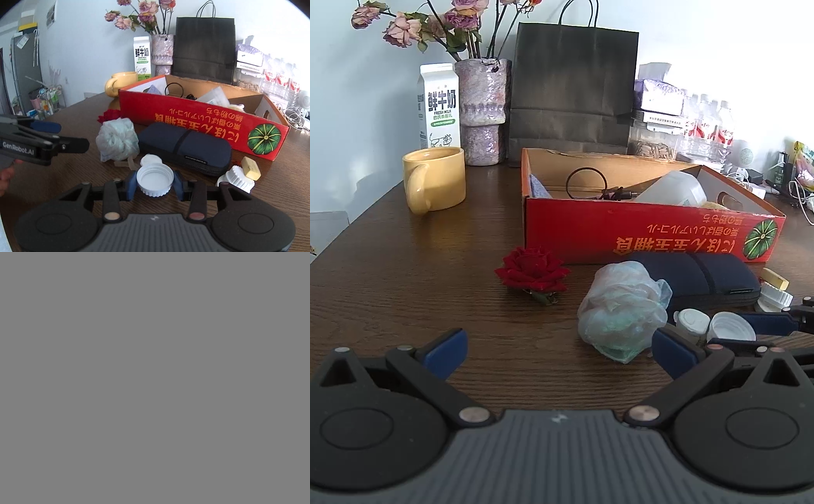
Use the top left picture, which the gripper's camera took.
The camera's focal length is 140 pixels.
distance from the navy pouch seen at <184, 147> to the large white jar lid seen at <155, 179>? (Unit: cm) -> 6.7 cm
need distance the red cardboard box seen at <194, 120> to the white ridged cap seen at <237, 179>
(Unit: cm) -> 12.4 cm
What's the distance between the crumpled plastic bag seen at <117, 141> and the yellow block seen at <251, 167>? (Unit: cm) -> 17.3 cm
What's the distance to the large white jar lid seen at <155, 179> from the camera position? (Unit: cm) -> 13.8 cm
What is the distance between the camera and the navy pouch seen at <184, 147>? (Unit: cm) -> 18.5 cm
